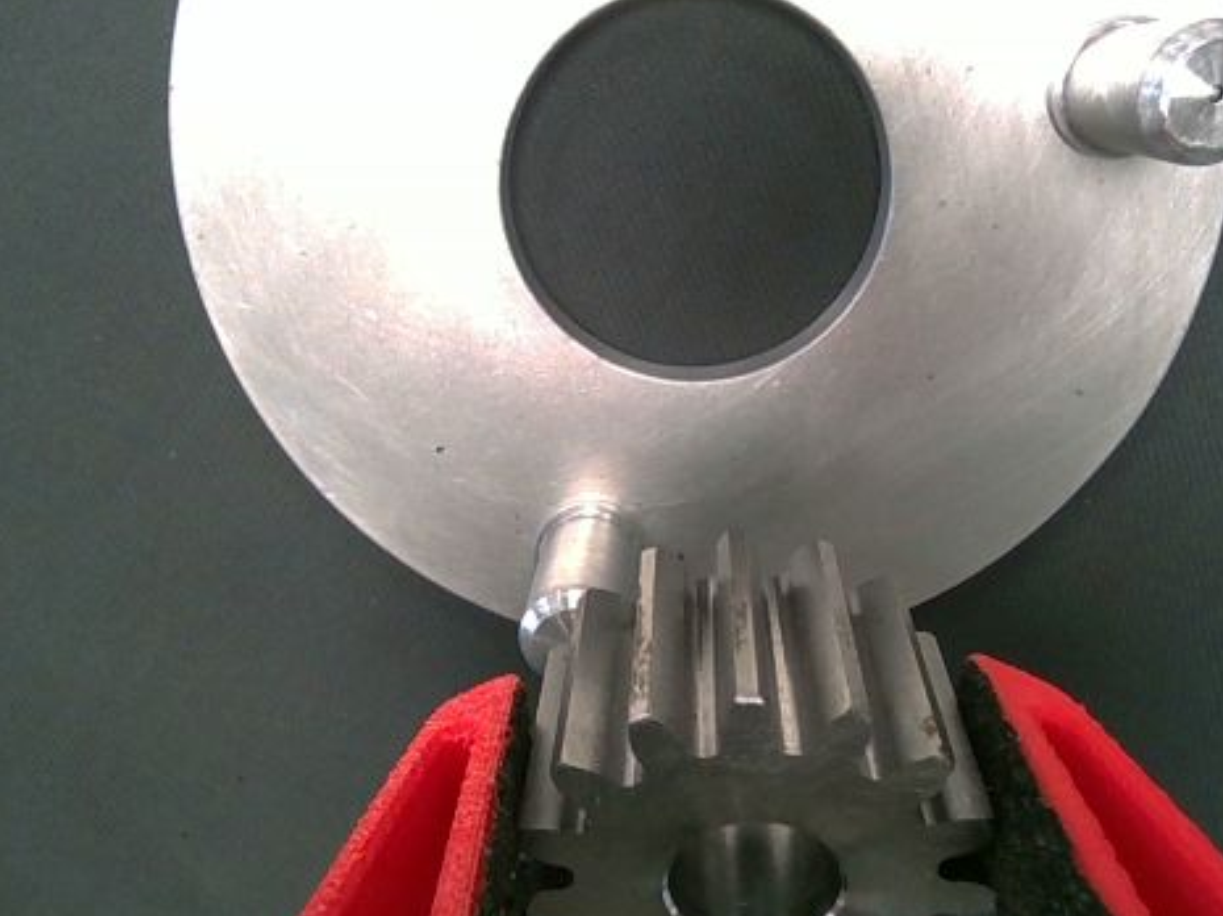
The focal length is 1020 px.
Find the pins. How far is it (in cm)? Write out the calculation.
Position in the image: (1169, 88)
Opposite edges: (1165, 22), (1165, 159)
Span in pixels = 159 - 22 = 137 px
Real span: about 1.4 cm
Depth = focal length * real span / span in pixels = 1020 * 1.4 / 137 = 10.4 cm
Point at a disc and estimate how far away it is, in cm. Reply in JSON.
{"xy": [382, 338], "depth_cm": 13.7}
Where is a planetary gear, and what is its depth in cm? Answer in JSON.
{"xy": [748, 825], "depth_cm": 8.7}
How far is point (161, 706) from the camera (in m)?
0.17
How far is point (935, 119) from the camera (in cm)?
12.5
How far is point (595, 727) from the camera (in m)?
0.08
